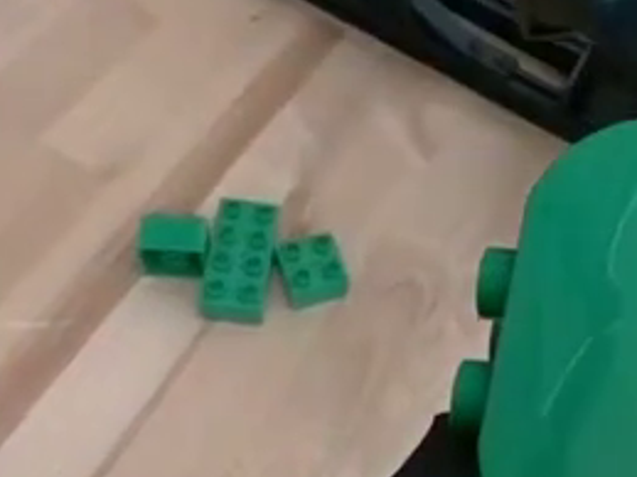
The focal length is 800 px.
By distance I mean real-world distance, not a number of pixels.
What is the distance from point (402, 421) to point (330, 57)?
0.244 meters

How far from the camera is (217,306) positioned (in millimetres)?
416

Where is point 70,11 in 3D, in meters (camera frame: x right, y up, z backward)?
(-0.143, 0.134, -0.527)

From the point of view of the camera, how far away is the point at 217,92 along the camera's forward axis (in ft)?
1.660

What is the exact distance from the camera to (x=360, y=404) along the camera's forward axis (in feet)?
1.348

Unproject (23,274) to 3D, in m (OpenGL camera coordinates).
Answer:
(-0.144, -0.019, -0.435)

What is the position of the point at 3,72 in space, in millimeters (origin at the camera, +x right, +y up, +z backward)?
(-171, 91, -499)

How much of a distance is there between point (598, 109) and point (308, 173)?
0.592 feet

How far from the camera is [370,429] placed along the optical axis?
0.404 meters

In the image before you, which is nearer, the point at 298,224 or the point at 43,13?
the point at 298,224

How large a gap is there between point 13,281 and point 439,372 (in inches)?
8.61

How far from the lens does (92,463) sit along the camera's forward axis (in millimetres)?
389

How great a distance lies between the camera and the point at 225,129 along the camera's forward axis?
492mm

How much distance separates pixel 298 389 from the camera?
0.413 meters

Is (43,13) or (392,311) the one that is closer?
(392,311)

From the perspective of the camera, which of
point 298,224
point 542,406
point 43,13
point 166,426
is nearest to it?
point 542,406

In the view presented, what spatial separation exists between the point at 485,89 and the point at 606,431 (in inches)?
18.29

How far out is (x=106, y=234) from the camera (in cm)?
45.1

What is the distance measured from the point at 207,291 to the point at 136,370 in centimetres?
5.2

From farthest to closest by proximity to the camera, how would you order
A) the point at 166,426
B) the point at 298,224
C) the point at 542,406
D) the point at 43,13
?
the point at 43,13 → the point at 298,224 → the point at 166,426 → the point at 542,406

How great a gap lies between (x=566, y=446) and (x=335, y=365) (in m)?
0.348

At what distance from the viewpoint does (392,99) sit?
0.516 metres

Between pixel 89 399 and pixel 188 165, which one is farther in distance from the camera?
pixel 188 165
